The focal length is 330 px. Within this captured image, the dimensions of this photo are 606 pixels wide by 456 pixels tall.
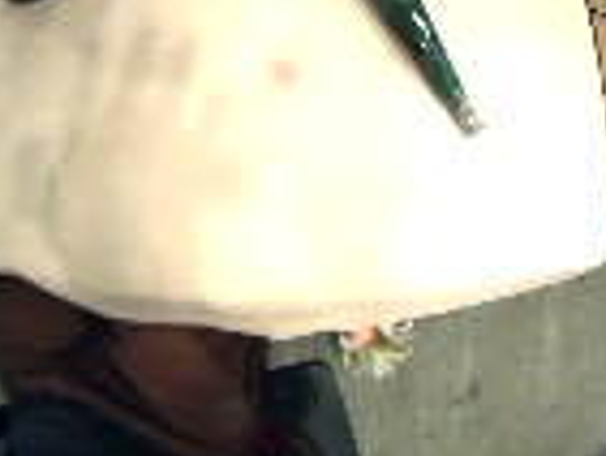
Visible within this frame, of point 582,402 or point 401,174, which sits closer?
point 401,174

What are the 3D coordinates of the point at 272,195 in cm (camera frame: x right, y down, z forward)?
(-2.2, -2.3, 24.5)

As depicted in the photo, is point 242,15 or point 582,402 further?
point 582,402

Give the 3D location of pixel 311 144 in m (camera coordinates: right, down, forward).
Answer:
(0.005, -0.062, 0.245)

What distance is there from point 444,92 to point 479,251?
152mm

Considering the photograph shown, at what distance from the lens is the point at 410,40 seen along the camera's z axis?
0.231 meters

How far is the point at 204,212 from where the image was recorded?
237 millimetres

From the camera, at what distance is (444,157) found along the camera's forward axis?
26.6cm

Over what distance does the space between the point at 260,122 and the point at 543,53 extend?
327 millimetres

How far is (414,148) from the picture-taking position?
10.26 inches

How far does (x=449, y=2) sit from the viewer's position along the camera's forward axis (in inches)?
9.79

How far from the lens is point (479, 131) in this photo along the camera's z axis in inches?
10.60

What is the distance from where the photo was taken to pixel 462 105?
243mm

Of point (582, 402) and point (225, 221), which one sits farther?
point (582, 402)

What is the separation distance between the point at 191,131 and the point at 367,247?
0.157m

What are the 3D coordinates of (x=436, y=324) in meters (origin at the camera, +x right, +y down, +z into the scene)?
(0.405, 0.323, 1.004)

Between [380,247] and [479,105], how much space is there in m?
0.164

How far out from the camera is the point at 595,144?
0.994 ft

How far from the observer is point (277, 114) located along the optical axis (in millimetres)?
236

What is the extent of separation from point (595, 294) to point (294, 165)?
161.8 centimetres

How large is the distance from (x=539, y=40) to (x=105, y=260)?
0.469 m
